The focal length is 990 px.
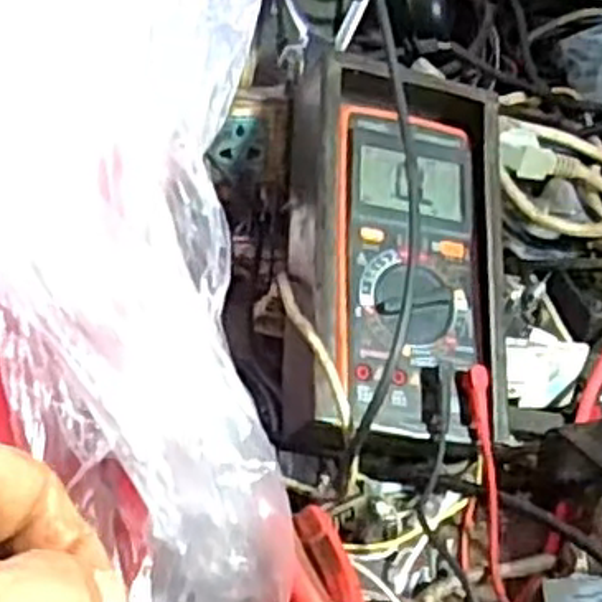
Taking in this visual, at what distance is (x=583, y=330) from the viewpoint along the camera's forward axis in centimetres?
58.7

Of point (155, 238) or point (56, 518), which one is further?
point (155, 238)

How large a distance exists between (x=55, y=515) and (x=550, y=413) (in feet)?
1.261

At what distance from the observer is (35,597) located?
0.705 feet

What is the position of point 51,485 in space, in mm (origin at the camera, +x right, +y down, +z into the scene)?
(-64, 48, 261)

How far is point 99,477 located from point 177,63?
6.11 inches

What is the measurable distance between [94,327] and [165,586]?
97 millimetres

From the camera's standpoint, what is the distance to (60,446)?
340 mm

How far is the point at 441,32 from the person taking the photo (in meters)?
0.753

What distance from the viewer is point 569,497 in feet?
1.641

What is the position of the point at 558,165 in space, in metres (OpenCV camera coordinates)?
(0.168, -0.088, 0.642)

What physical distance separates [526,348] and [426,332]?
0.098 meters

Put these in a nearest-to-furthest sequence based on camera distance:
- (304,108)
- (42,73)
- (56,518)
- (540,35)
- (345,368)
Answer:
(56,518), (42,73), (345,368), (304,108), (540,35)

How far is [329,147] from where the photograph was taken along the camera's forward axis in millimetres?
508

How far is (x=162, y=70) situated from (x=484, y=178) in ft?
0.743

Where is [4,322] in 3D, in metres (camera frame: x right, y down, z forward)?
(-0.102, 0.007, 0.346)

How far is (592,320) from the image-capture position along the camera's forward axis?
0.587 metres

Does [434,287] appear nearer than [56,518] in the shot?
No

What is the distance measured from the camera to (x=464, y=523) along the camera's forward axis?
1.590ft

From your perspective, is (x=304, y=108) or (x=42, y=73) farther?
(x=304, y=108)

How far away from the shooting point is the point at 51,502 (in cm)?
26.1

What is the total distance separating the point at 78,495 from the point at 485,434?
0.210 meters

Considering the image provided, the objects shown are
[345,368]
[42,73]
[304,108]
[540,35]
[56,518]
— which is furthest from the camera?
[540,35]
